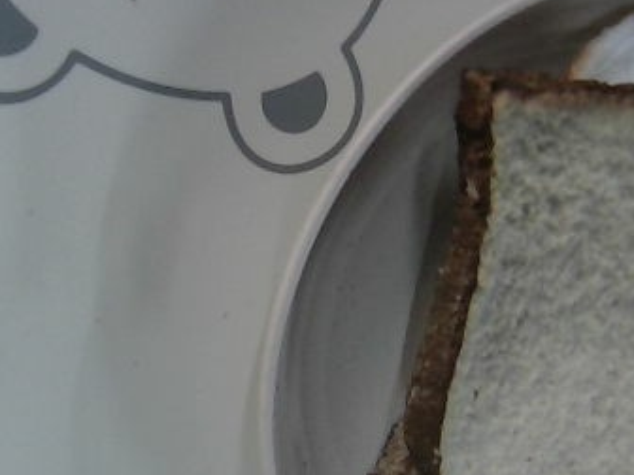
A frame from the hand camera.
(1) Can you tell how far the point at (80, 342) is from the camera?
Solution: Somewhere near 199 mm.
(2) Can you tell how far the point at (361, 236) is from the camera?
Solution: Somewhere near 219 mm.
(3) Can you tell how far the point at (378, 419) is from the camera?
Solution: Somewhere near 230 mm.
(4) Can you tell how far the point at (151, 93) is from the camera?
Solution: Somewhere near 196 mm.
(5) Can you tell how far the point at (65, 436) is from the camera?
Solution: Somewhere near 203 mm.
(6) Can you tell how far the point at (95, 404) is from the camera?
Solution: Somewhere near 204 mm.
